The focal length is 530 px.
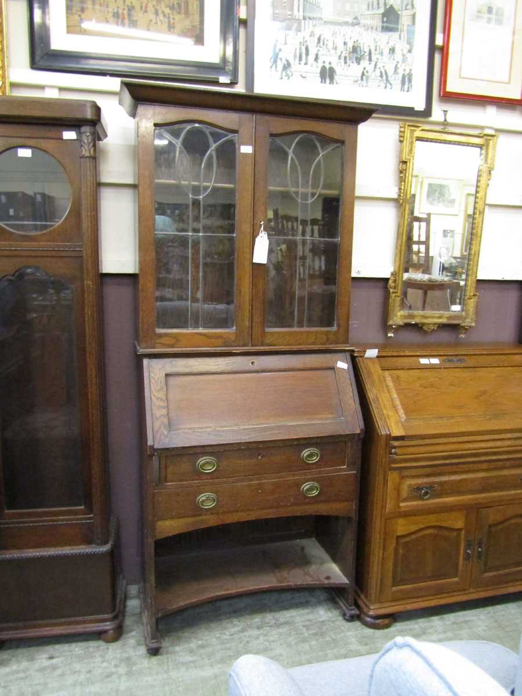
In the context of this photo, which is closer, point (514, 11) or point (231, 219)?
point (231, 219)

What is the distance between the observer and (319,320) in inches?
85.7

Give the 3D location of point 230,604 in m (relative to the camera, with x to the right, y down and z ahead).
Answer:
(-0.13, 1.11, 2.32)

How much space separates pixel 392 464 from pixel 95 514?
1.16 meters

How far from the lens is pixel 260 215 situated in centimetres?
201

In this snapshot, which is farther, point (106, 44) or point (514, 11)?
point (514, 11)

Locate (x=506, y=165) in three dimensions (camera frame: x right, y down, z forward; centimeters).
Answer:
(121, -90, 264)

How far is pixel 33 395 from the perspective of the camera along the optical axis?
203 cm

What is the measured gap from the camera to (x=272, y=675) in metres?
0.85

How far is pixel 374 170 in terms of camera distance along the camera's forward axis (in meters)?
2.49

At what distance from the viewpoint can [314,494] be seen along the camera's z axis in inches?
82.4

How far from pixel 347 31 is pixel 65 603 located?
8.67ft

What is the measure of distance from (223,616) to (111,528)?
0.60 metres

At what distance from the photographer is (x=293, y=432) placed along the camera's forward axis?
202cm

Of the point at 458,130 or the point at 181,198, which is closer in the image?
the point at 181,198

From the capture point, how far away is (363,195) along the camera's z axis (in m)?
2.48

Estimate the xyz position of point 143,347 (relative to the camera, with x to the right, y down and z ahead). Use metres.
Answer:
(-0.43, 0.00, 1.96)

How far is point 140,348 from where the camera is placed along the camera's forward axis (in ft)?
6.42

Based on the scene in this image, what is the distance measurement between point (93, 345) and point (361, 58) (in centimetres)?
172

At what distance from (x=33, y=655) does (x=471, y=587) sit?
1765mm

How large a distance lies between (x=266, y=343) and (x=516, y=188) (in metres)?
1.58
